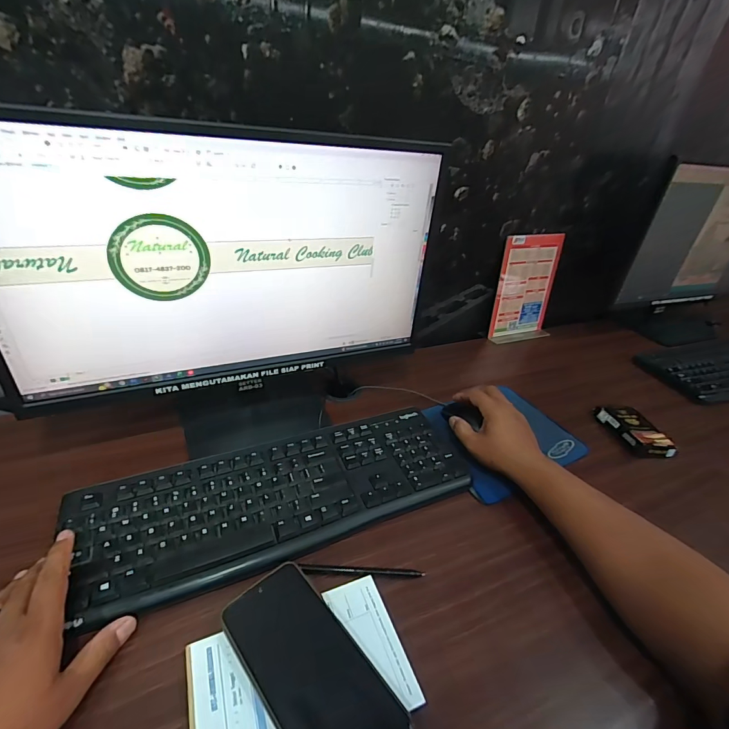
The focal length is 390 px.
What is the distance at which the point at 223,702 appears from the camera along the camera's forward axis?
0.970ft

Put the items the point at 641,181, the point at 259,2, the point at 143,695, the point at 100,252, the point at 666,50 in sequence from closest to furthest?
the point at 143,695 < the point at 100,252 < the point at 259,2 < the point at 666,50 < the point at 641,181

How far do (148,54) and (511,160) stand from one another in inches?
21.08

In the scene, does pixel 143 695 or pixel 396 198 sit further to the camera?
pixel 396 198

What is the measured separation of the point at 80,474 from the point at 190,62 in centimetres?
50.6

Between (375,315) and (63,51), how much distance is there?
0.43 metres

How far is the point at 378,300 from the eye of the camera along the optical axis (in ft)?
1.81

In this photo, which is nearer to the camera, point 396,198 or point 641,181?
point 396,198

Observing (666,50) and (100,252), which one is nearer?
(100,252)

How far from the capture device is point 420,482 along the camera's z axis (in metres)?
0.47

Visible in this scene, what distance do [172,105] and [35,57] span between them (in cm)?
12.0

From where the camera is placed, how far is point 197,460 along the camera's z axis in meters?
0.47

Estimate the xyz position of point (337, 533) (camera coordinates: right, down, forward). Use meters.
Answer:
(-0.029, 0.180, 0.415)

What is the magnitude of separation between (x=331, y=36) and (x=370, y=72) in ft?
0.21

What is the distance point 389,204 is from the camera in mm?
476

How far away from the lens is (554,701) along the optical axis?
327 millimetres

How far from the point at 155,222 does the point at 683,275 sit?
3.354 feet

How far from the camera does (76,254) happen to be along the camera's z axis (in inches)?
14.56

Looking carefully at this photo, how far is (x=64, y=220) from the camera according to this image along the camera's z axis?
35.3cm

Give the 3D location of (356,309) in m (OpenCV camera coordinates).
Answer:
(-0.012, -0.080, 0.565)

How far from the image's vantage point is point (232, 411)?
56.3 centimetres

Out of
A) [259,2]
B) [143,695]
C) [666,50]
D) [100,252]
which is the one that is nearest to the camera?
[143,695]

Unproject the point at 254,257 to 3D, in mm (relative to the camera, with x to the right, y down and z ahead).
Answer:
(-125, -121, 442)
